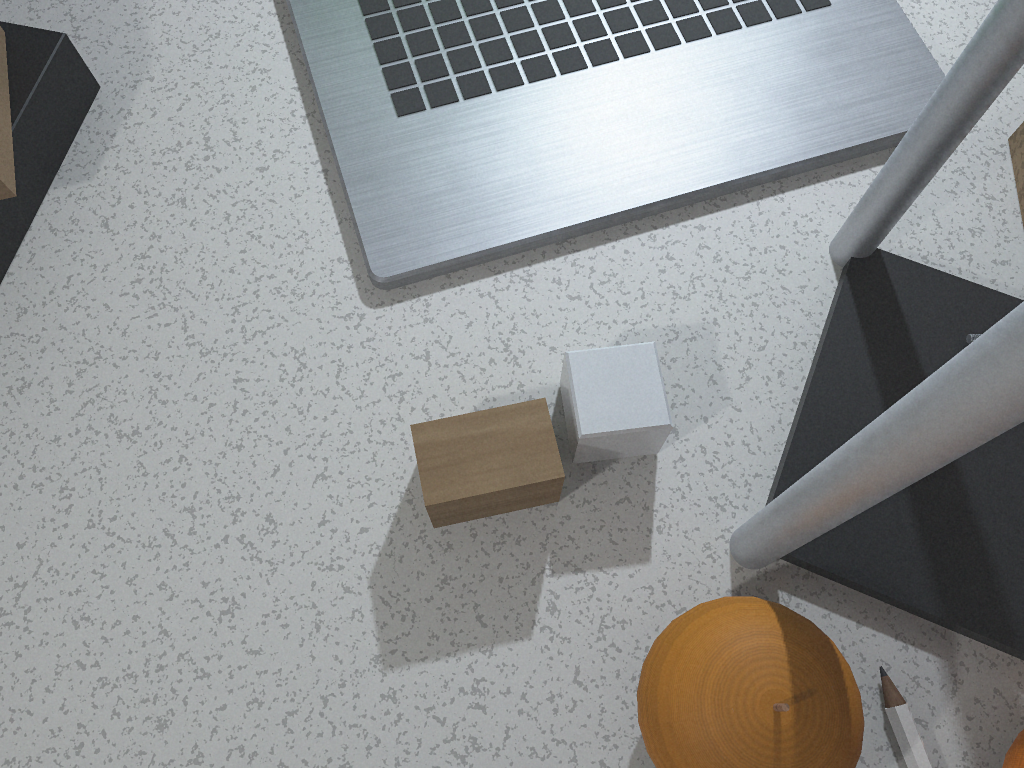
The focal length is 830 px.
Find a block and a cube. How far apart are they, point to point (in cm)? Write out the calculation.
Block: pixel (488, 462), depth ~ 35.0 cm
Cube: pixel (614, 402), depth ~ 36.4 cm
Offset in the image plane ~ 6.0 cm
Depth offset = 36.4 - 35.0 = 1.4 cm
Distance = sqrt(offset in the image plane**2 + depth offset**2) = sqrt(6.0**2 + 1.4**2) = 6.2 cm
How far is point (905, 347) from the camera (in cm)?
40.8
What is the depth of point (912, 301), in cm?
41.7
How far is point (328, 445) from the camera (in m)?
0.400
